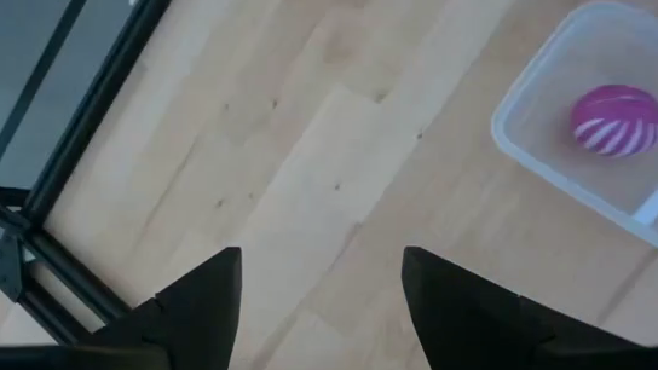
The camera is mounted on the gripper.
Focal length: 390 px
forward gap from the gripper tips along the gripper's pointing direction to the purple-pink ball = 7 inches.
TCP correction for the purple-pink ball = 8 inches right, 1 inch up.
